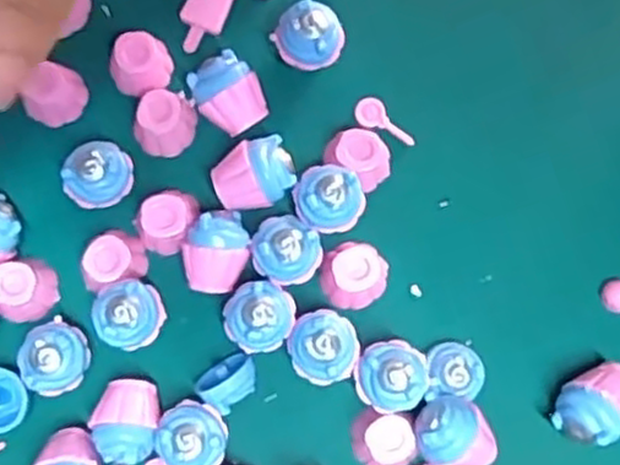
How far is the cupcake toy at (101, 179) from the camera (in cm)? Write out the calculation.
Opposite edges: (60, 175), (134, 175)
True span ≈ 2.3 cm
Apparent span = 134 - 60 = 74 px
Focal length ≈ 840 px
Distance from the camera = focal length * true span / apparent span = 840 * 2.3 / 74 = 26.1 cm
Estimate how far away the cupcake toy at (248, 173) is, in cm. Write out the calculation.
Opposite edges: (212, 185), (294, 165)
True span ≈ 2.6 cm
Apparent span = sqrt((294 - 212)^2 + (185 - 165)^2) = 84 px
Distance from the camera = focal length * true span / apparent span = 840 * 2.6 / 84 = 26.0 cm
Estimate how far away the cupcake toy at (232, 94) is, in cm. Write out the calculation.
Opposite edges: (202, 63), (255, 127)
True span ≈ 2.6 cm
Apparent span = sqrt((255 - 202)^2 + (127 - 63)^2) = 83 px
Distance from the camera = focal length * true span / apparent span = 840 * 2.6 / 83 = 26.3 cm
